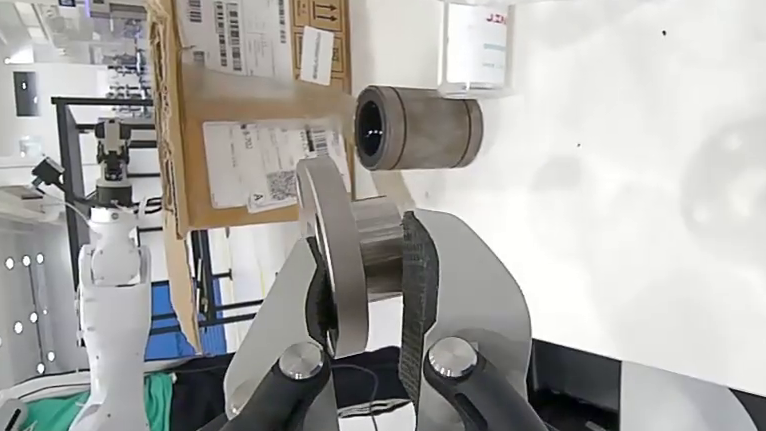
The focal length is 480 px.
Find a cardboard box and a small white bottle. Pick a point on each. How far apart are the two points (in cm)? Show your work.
Cardboard box: pixel (205, 37), depth ≈ 41.2 cm
Small white bottle: pixel (476, 33), depth ≈ 26.5 cm
Gap in the image plane ≈ 22.2 cm
Depth gap = 41.2 - 26.5 = 14.7 cm
Total distance = √(gap in the image plane² + depth gap²) = √(22.2² + 14.7²) = 26.6 cm
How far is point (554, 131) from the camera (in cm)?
25.8
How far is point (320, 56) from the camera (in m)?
0.472
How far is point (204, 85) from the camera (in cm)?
41.6
